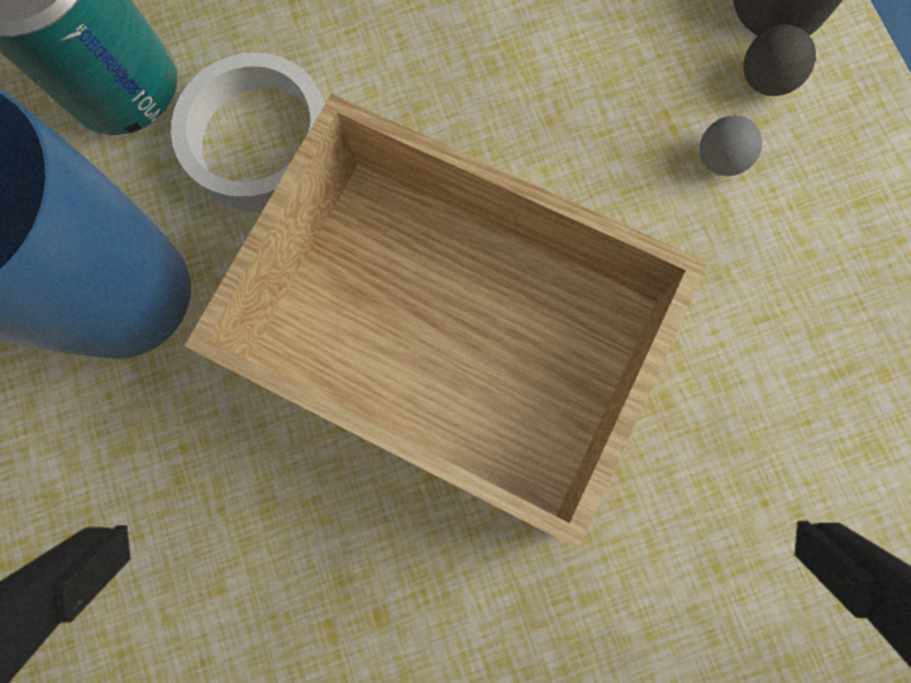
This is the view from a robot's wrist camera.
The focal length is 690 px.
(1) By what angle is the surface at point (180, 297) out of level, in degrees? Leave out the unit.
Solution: 83
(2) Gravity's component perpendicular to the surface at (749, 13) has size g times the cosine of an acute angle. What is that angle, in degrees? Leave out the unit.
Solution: 87
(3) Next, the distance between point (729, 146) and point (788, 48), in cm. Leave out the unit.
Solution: 7
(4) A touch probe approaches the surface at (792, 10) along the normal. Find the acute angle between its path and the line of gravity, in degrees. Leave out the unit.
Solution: 89
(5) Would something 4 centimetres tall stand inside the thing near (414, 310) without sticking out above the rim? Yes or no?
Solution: Yes.
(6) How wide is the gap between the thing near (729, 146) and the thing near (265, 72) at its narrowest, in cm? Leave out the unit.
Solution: 22
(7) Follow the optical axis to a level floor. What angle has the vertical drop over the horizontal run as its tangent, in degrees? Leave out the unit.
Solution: 78
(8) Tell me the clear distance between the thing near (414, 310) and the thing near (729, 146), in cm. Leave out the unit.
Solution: 8
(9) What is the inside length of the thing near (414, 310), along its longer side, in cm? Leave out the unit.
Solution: 20
